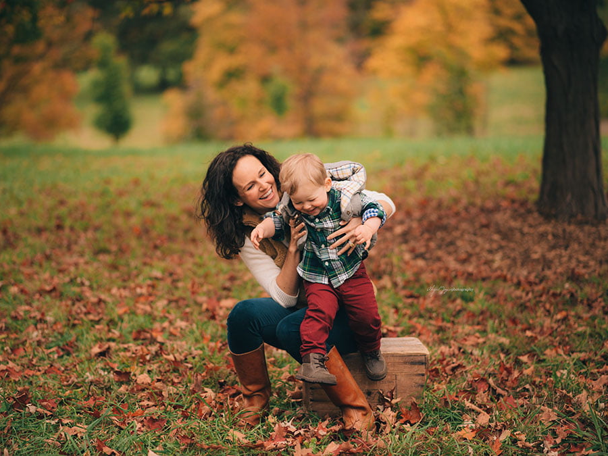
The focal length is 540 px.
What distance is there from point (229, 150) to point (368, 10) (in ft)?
115

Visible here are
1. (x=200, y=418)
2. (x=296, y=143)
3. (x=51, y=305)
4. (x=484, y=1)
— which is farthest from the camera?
(x=484, y=1)

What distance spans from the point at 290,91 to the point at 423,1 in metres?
6.75

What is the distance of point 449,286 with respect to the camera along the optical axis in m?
5.08

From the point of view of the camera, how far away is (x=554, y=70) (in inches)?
240

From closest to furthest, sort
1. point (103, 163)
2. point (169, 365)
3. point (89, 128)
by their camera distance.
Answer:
point (169, 365) → point (103, 163) → point (89, 128)

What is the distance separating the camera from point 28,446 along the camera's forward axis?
2790mm

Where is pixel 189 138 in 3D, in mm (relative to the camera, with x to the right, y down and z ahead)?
(-5009, -3929, 23602)

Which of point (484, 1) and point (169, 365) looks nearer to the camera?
point (169, 365)

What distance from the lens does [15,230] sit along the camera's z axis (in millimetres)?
6594

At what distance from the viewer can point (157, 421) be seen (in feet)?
9.99

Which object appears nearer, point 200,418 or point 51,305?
point 200,418

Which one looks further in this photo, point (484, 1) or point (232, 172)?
point (484, 1)

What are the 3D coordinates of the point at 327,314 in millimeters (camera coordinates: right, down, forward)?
(121, 450, 2822)

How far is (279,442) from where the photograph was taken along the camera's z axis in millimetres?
2787

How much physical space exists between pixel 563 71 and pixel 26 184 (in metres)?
8.10

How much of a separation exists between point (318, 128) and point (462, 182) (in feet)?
57.9

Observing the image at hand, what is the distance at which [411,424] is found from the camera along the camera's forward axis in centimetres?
301

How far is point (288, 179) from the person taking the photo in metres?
2.75

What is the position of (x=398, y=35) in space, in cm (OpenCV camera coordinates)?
(423, -859, 2427)

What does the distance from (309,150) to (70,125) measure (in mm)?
15370

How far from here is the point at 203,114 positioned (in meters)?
23.2

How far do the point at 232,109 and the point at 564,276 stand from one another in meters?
20.7
